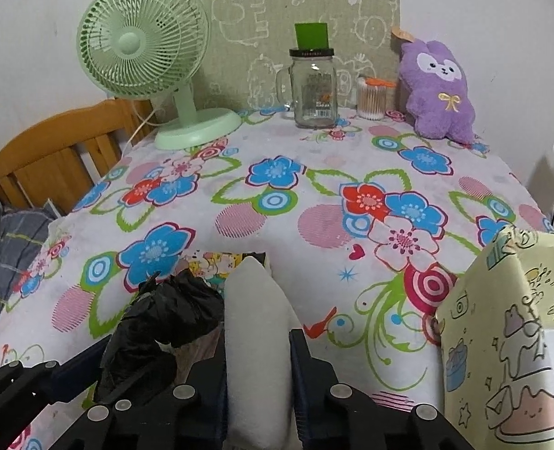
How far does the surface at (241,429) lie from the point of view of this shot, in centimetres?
7.0 centimetres
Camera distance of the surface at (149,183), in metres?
0.383 metres
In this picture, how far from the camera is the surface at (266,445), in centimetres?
6.7 centimetres
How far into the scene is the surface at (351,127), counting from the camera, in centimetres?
46.1 centimetres
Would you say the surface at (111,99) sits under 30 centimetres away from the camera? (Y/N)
N
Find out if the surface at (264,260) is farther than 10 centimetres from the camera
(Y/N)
Y
